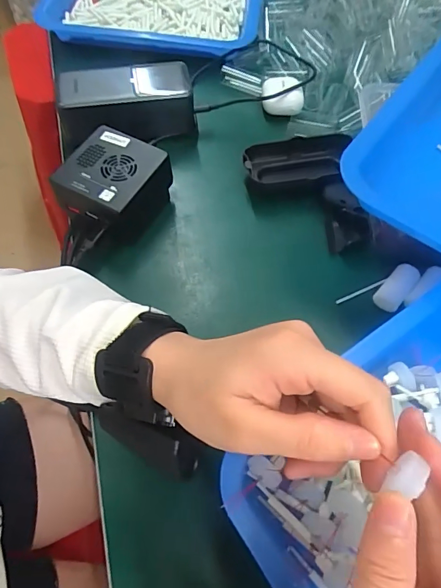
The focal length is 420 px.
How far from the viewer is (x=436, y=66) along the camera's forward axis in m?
0.367

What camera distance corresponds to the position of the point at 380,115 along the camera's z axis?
0.316 metres

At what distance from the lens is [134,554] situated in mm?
261

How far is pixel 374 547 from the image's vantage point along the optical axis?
15.0 centimetres

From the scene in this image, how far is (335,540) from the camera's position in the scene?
0.736ft

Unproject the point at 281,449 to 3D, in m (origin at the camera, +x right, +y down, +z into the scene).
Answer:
(0.025, 0.065, 0.174)

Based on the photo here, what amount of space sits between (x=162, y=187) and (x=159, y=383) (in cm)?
21.1

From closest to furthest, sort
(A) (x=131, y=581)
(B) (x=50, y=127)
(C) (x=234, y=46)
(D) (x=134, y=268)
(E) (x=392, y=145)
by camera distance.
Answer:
(A) (x=131, y=581)
(E) (x=392, y=145)
(D) (x=134, y=268)
(C) (x=234, y=46)
(B) (x=50, y=127)

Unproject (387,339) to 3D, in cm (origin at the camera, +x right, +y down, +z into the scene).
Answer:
(11.1, 3.0, 27.9)

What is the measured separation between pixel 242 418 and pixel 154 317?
0.304ft

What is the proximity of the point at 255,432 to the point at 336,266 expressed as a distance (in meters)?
0.225

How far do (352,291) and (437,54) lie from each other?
0.226 metres

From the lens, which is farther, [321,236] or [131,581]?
[321,236]

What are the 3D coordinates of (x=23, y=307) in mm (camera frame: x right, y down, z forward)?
(-130, 9, 274)

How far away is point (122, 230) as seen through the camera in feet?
1.169

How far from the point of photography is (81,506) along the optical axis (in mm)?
483

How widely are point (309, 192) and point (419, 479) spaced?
291 mm

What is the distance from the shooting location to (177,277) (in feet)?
1.161

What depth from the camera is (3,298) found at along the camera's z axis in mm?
286

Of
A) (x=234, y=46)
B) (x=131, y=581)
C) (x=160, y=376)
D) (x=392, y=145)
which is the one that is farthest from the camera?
(x=234, y=46)

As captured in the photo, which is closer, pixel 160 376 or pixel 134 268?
pixel 160 376

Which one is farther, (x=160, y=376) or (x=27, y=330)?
(x=27, y=330)

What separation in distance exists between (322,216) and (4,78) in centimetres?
159.2
